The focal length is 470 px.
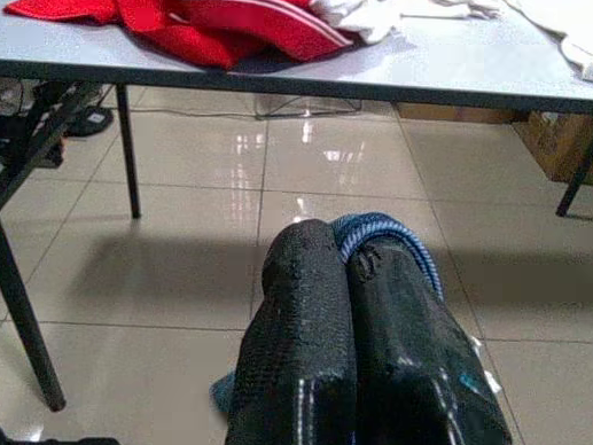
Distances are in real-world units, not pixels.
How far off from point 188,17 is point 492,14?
0.469 metres

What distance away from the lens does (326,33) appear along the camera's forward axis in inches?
16.94

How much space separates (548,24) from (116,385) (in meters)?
0.980

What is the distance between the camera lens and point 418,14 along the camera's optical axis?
0.640 m

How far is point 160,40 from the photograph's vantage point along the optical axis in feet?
1.454

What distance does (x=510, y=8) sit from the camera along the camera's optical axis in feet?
2.386

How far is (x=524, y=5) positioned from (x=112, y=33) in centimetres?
60.4

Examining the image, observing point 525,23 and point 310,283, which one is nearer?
point 310,283

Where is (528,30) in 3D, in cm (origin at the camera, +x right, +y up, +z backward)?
(31.8, 26.4, -63.0)

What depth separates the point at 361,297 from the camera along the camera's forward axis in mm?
72

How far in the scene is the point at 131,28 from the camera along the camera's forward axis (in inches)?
18.57

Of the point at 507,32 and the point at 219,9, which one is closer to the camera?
the point at 219,9

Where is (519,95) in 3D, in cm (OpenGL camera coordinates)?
(21.6, 12.3, -44.8)

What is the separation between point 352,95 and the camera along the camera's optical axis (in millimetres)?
441

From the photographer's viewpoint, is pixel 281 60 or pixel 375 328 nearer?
pixel 375 328

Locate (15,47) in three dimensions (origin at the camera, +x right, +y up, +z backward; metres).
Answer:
(-0.265, 0.165, -0.441)

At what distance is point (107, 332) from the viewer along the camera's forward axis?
1049 mm

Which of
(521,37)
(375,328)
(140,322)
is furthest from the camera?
(140,322)

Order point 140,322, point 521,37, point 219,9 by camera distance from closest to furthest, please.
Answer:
point 219,9, point 521,37, point 140,322

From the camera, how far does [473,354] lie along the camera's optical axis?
0.065 m

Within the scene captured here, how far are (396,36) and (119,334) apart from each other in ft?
2.780

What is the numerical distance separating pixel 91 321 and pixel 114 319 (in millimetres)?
49

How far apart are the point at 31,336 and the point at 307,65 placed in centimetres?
64.0
